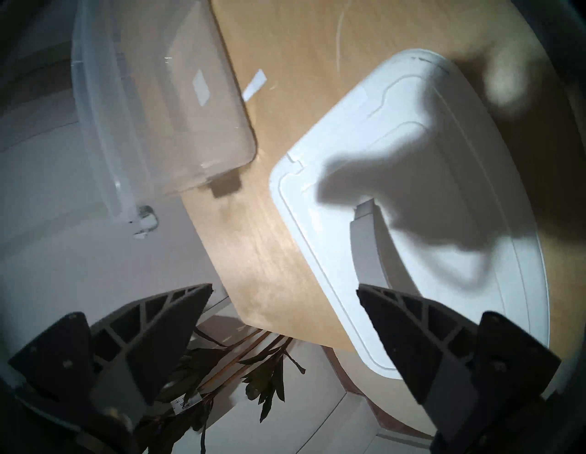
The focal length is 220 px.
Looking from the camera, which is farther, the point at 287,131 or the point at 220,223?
the point at 220,223

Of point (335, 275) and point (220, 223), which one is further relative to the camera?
point (220, 223)

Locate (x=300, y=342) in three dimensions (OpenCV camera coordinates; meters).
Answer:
(0.084, 0.863, 1.588)

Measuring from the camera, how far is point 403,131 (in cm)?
15.3

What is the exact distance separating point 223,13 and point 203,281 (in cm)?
137.5

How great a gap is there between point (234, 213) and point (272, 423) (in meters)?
1.665

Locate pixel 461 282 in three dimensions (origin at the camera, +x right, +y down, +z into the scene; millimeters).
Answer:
(137, 45, 161)

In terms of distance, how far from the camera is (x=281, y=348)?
1.075m

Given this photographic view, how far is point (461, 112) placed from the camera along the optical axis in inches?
4.77

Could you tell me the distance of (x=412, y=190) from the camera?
0.539 ft

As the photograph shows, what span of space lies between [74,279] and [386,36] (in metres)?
1.510

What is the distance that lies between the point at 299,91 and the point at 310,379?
189.8cm

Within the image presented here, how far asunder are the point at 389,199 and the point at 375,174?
0.023 m

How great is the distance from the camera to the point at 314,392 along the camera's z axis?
1.577m

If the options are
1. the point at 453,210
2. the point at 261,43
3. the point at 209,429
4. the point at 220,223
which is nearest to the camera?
the point at 453,210

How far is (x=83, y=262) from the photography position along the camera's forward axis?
1.013 meters

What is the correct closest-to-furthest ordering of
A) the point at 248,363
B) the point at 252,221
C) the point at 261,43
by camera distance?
the point at 261,43
the point at 252,221
the point at 248,363

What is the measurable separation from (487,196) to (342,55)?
15.3 cm

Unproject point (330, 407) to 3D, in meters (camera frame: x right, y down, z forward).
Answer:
(0.335, 1.472, 1.616)

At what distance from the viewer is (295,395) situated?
58.06 inches

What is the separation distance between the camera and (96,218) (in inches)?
43.20

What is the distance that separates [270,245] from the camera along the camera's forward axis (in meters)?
0.337
